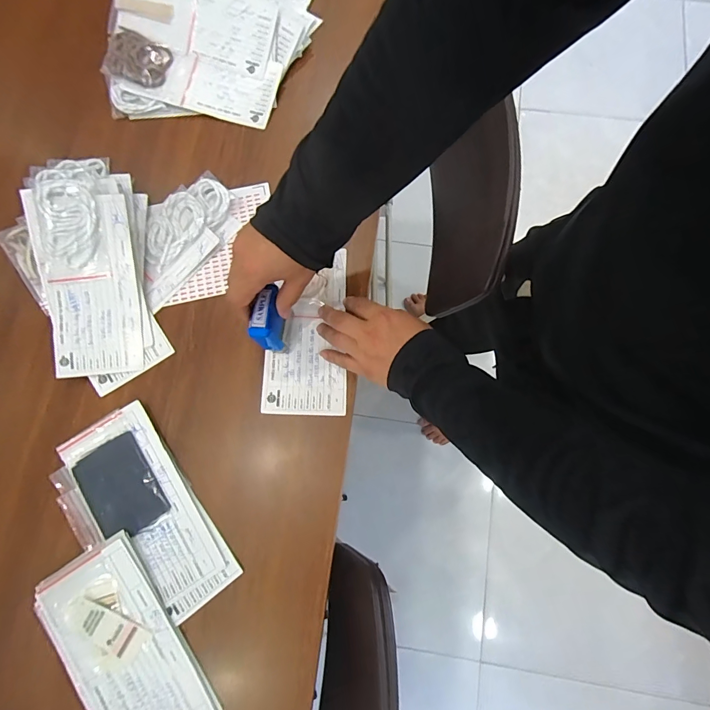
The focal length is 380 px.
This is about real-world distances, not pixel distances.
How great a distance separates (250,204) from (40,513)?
0.440 m

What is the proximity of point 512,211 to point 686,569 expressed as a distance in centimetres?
35.4

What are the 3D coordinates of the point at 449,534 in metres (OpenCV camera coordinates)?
(0.278, 0.526, 1.114)

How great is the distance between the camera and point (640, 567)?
0.204 metres

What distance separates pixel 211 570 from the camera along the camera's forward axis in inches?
15.96

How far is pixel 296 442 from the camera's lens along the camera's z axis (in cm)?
43.3

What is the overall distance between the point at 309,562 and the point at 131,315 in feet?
1.154

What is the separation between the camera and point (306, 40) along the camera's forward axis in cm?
55.0

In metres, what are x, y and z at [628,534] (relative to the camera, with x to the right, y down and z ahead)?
(0.149, 0.098, 0.207)

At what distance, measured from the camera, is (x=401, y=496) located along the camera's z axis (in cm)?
112.3

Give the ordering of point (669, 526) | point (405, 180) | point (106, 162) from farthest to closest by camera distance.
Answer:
point (106, 162) > point (405, 180) > point (669, 526)

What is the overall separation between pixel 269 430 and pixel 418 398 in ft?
0.585

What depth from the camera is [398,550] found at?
42.86 inches

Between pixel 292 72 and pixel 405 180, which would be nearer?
pixel 405 180

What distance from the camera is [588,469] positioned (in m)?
0.238

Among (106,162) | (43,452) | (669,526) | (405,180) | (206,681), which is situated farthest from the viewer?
(106,162)

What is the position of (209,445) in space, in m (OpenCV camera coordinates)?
(-0.164, 0.103, 0.430)

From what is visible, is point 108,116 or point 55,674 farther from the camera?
point 108,116

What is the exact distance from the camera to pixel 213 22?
518 mm

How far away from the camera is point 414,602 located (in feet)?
3.442

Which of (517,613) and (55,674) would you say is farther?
(517,613)

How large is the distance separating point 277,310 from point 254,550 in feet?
0.858

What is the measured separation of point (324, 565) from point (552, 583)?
3.235 ft
